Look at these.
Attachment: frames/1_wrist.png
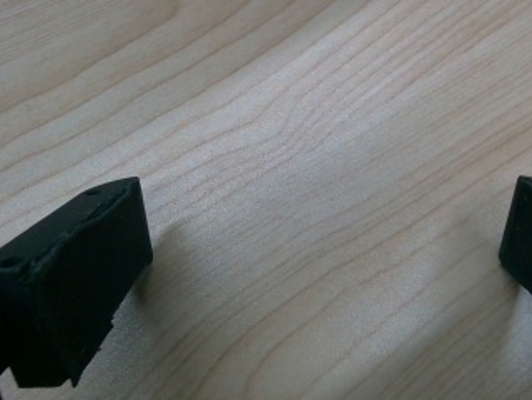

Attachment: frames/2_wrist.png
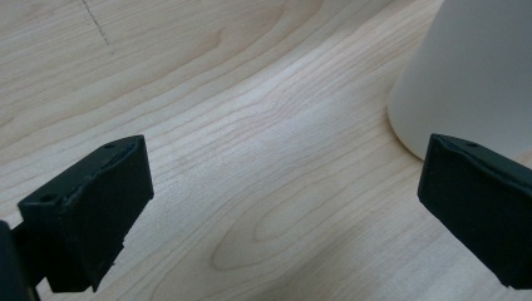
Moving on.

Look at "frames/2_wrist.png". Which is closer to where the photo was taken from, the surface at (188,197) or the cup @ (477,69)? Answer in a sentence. Between the surface at (188,197) and the cup @ (477,69), the one that comes first in depth is the cup @ (477,69).
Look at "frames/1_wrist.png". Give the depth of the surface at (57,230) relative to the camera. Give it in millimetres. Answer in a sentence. The surface at (57,230) is at a depth of 65 mm.
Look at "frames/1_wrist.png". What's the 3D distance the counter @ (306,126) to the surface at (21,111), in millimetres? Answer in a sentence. Measured in 3D, the distance from the counter @ (306,126) to the surface at (21,111) is 91 mm.
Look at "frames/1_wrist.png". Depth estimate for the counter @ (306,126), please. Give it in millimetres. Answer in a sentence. The distance between the lens and the counter @ (306,126) is 112 mm.
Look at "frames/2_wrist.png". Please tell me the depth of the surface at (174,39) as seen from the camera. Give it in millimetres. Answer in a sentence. The surface at (174,39) is at a depth of 185 mm.
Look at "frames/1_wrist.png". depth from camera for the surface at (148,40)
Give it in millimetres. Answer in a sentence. Measured from the camera, the surface at (148,40) is 130 mm away.
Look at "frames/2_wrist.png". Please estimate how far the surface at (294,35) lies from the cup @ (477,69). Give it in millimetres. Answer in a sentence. The vector from the surface at (294,35) to the cup @ (477,69) has a length of 116 mm.
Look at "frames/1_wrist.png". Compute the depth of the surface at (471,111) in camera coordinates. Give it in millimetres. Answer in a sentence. The surface at (471,111) appears at a camera distance of 110 mm.
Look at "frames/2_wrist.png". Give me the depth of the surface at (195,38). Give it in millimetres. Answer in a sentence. As far as I can tell, the surface at (195,38) is 186 mm from the camera.
